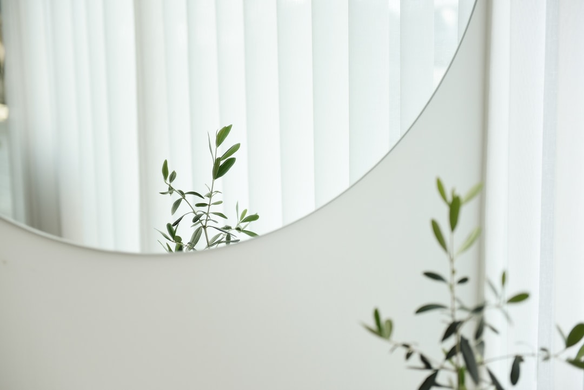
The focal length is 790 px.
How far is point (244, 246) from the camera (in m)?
1.065
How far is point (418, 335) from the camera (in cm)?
113.4
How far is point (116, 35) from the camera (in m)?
0.995
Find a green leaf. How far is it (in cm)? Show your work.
Pixel: (469, 359)
Endpoints: (461, 336), (477, 384)
Apparent size = sqrt((477 - 461)^2 + (384 - 336)^2) = 51 px
Real size: about 5.2 cm
Depth = focal length * real size / apparent size = 790 * 5.2 / 51 = 80.5 cm
